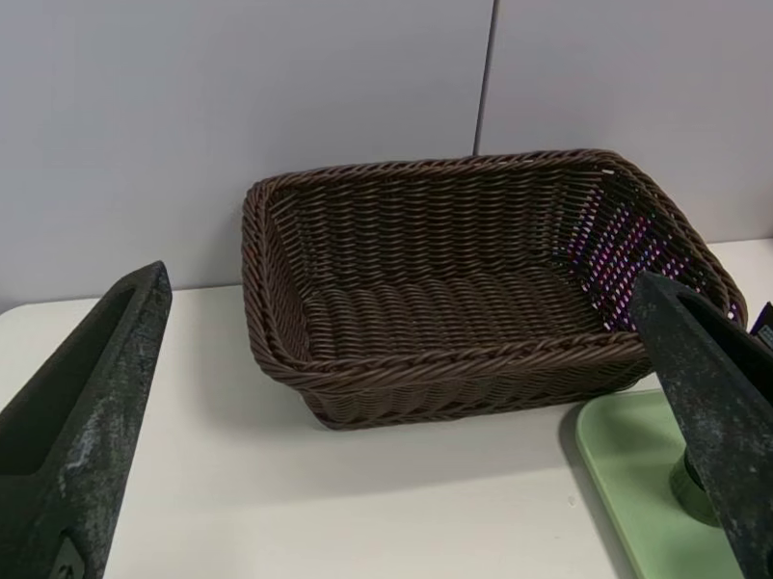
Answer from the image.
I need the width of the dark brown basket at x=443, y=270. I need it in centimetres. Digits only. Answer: 18.9
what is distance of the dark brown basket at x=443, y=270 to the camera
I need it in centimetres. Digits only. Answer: 51.6
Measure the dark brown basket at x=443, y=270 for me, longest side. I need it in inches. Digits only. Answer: 11.6
